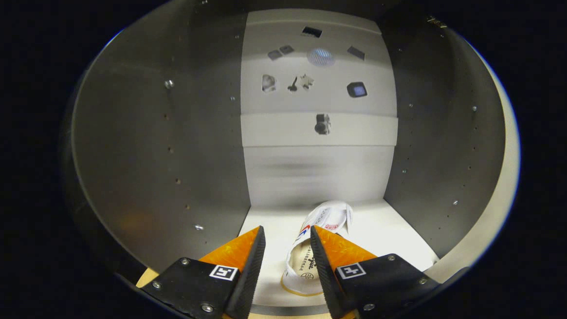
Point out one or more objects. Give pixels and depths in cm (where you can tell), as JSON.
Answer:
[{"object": "small square black-and-white marker", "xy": [224, 272], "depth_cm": 6.1}, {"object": "shoe cabinet", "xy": [167, 141], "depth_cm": 10.5}, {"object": "pale shelf floor", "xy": [391, 234], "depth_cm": 19.3}, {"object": "single white shoe", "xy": [302, 258]}]

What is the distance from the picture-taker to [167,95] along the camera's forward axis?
96 millimetres

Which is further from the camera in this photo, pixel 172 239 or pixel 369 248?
pixel 369 248

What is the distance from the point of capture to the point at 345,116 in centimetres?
26.8

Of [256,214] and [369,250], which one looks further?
[256,214]

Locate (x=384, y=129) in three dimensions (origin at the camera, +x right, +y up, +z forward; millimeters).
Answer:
(200, 69, 266)

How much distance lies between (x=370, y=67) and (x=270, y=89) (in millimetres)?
217

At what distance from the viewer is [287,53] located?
0.248 meters

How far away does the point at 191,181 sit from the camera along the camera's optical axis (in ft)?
0.455

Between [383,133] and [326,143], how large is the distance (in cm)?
12.4

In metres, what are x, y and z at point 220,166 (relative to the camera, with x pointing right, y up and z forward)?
(-0.085, -0.010, 0.203)

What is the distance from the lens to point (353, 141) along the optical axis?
0.911ft

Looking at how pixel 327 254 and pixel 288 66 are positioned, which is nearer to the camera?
pixel 327 254

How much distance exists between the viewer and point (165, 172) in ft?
0.336

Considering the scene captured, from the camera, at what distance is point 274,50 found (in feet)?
0.808

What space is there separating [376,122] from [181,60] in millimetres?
324

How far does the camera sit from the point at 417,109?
19.2 centimetres

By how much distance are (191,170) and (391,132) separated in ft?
1.125
